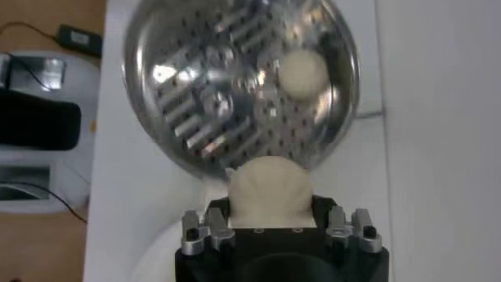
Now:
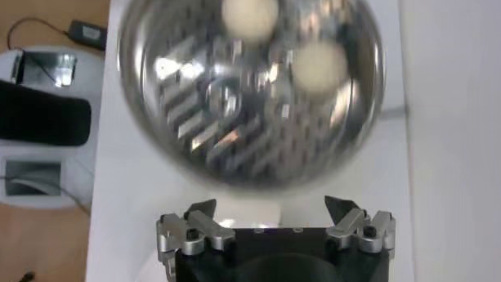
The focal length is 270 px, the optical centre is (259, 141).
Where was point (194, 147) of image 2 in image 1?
[189, 147]
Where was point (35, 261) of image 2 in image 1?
[22, 266]
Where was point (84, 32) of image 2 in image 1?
[72, 37]
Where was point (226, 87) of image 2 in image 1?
[219, 91]
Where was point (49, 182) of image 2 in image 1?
[38, 186]
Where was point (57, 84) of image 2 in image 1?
[46, 89]
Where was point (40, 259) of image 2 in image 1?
[26, 265]
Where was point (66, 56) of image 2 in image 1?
[55, 61]
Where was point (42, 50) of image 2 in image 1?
[30, 54]
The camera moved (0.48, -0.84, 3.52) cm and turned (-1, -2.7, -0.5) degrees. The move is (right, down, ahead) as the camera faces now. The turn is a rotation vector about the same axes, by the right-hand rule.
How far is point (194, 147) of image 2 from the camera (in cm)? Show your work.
In image 1: (189, 147)
Lens distortion: small
Corrected for the turn = (189, 147) rotated by (1, 2.7, 0.5) degrees = (202, 142)
Parallax in x = 202 - 194 = 8 px, too small to triangulate
Depth ≈ 33.9 cm
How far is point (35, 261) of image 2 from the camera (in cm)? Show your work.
In image 1: (22, 266)
Lens distortion: small
Corrected for the turn = (22, 266) rotated by (1, 2.7, 0.5) degrees = (44, 254)
Parallax in x = 44 - 35 = 9 px, too small to triangulate
Depth ≈ 103.1 cm
